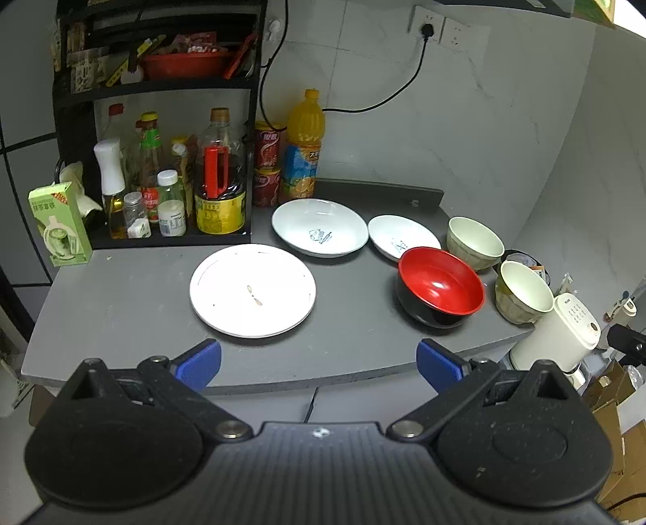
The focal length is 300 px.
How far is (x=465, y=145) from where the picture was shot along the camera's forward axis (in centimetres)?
74.7

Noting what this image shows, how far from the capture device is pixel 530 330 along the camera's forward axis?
0.516m

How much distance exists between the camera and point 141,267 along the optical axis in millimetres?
474

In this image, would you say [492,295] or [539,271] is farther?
[539,271]

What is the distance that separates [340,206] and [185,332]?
16.91 inches

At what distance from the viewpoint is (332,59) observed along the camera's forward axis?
53.4 centimetres

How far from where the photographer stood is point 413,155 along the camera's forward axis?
0.745m

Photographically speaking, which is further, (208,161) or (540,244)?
(540,244)

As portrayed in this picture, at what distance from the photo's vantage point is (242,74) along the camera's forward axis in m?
0.382

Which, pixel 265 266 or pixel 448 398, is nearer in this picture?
pixel 448 398

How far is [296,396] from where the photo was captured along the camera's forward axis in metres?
0.443

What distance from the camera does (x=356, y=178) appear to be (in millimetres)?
761

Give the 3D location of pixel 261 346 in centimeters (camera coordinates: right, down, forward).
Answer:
(-8.2, 11.2, 40.8)

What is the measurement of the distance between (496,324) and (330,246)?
37.6 cm

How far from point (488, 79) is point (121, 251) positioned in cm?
99.5

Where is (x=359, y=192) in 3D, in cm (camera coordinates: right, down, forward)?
(11.0, -19.9, 77.4)

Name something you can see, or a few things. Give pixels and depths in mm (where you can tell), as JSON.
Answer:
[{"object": "grey counter", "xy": [121, 306], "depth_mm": 403}, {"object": "flat white plate", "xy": [252, 290], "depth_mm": 473}, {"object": "green carton", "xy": [59, 223]}, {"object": "small white plate", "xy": [400, 242], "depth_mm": 654}, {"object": "orange juice bottle", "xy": [304, 145], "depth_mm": 578}]

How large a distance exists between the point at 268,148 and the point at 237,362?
437mm
